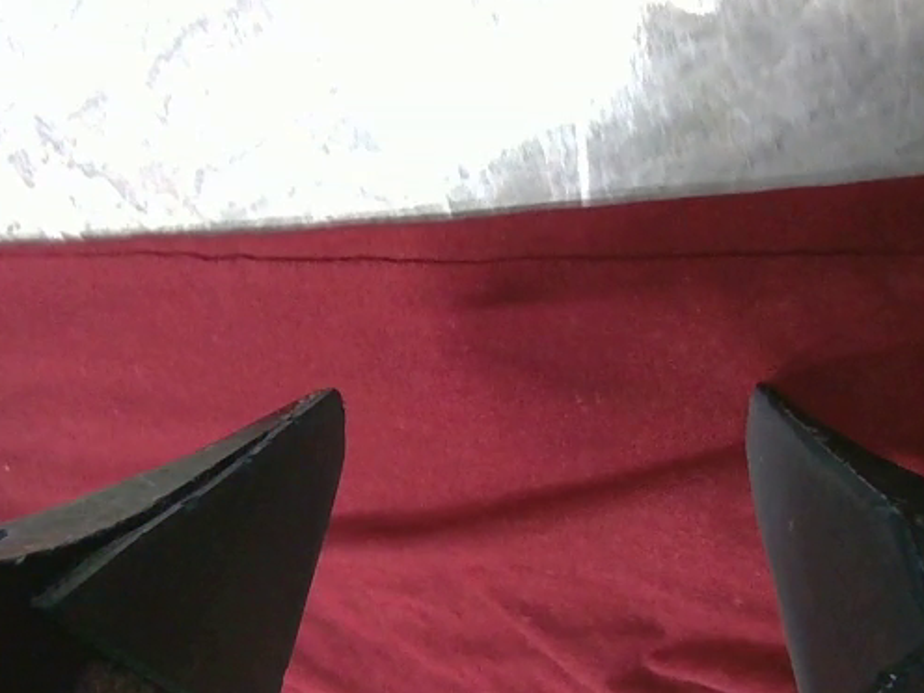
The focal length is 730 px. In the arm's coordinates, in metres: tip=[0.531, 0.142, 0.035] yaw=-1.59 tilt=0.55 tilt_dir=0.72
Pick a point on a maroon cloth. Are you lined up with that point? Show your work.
Maroon cloth: pixel (543, 591)
Going straight down, the gripper lands at: (566, 378)
Gap right in the picture ≈ -0.007 m
Gap up in the picture ≈ -0.069 m
Picture right, in the arm's axes = (cos(yaw), sin(yaw)) = (cos(-1.59), sin(-1.59)) = (-0.019, -1.000)
Picture up, in the arm's axes = (-sin(yaw), cos(yaw)) = (1.000, -0.019)
Move = gap right · picture right + gap up · picture up = -0.007 · (-0.019, -1.000) + (-0.069) · (1.000, -0.019) = (-0.069, 0.008) m
Target = tip + move = (0.531, 0.142) + (-0.069, 0.008) = (0.462, 0.150) m
Distance to move = √((-0.069)² + 0.008²) = 0.069 m
Lined up (within 0.02 m)? 0.069 ≥ 0.02, so no
